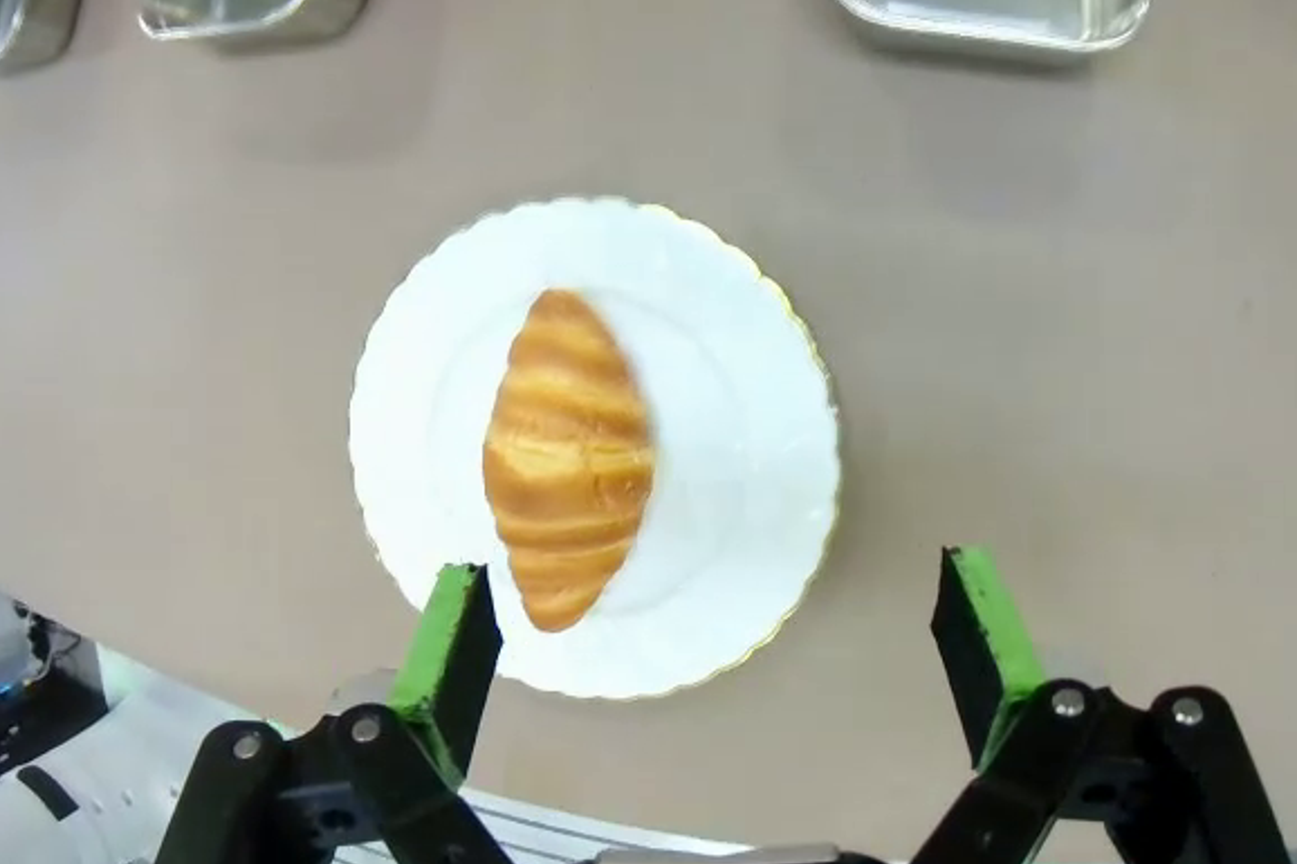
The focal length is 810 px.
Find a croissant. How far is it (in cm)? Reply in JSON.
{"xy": [564, 458], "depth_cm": 30.9}
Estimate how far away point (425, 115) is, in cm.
35.9
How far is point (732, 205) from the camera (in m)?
0.335
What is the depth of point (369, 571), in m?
0.382
